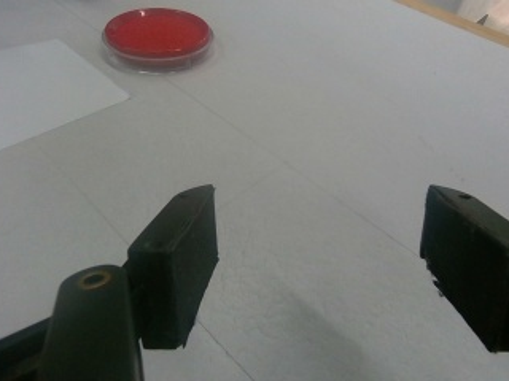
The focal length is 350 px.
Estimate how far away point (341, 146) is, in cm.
21.4
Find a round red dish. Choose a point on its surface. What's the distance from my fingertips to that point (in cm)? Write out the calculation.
Where the fingertips would meet: pixel (316, 210), depth ≈ 11.2 cm
Round red dish: pixel (151, 35), depth ≈ 25.4 cm
Forward = object depth - fingertip depth = 25.4 - 11.2 = 14.2 cm
Right of the fingertips ≈ -11.0 cm
Down from the fingertips ≈ -12.1 cm
Straight-line distance = √(forward² + right² + down²) = √(14.2² + (-11.0)² + (-12.1)²) = 21.7 cm
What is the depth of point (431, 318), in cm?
14.6
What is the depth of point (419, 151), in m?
0.220
